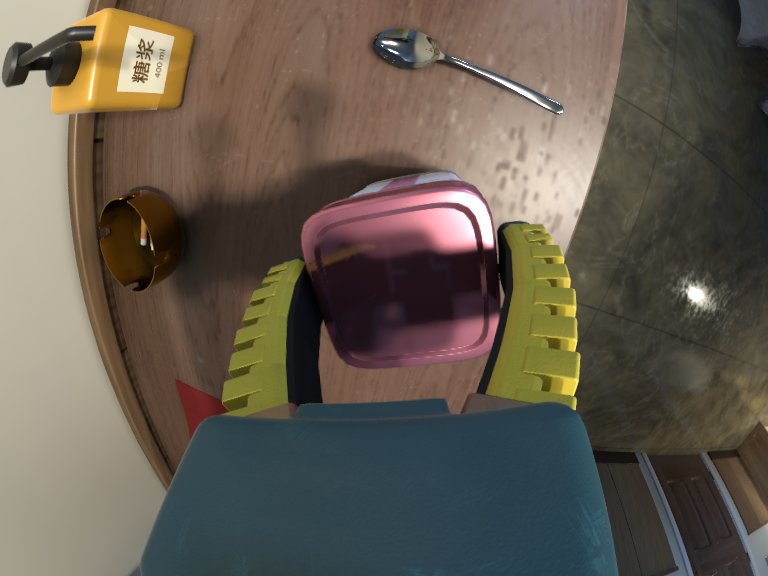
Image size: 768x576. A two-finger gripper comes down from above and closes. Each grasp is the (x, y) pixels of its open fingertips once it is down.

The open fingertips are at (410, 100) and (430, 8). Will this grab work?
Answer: Yes

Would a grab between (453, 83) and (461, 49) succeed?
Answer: Yes

